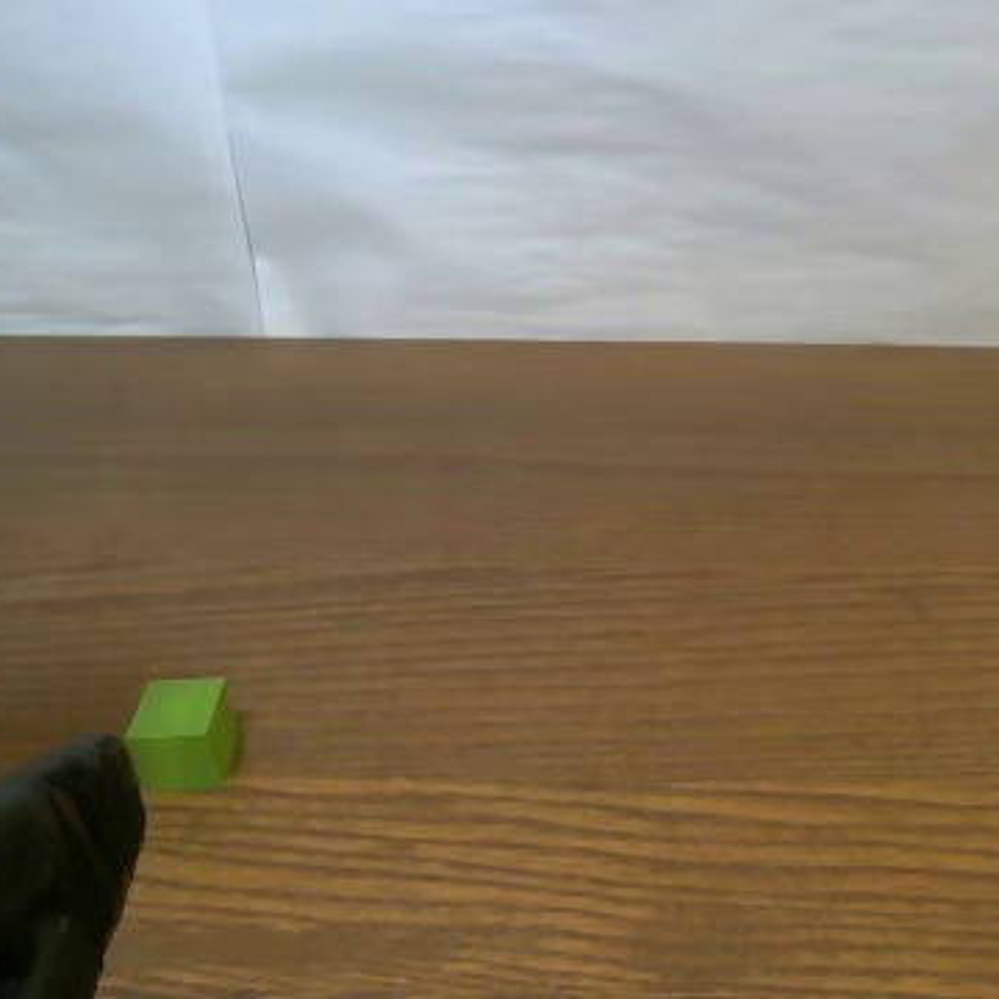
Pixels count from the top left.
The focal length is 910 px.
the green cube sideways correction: 14.0cm left
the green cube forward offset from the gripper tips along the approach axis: 12.8cm
